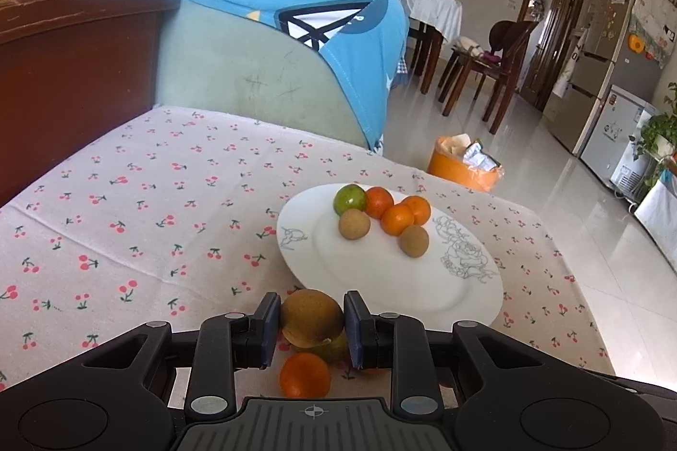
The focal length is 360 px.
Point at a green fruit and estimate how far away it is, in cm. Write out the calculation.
Pixel: (350, 197)
Edges: (333, 202), (365, 195)
Size in pixels = sqrt((365 - 333)^2 + (202 - 195)^2) = 33 px
Real size ≈ 3.0 cm
Depth = focal length * real size / size in pixels = 360 * 3.0 / 33 = 32.7 cm
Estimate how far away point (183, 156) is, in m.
0.372
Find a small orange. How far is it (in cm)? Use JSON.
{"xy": [305, 374], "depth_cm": 18.1}
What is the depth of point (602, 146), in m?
2.107
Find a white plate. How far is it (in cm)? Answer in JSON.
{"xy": [452, 284], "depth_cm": 29.3}
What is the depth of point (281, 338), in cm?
22.4
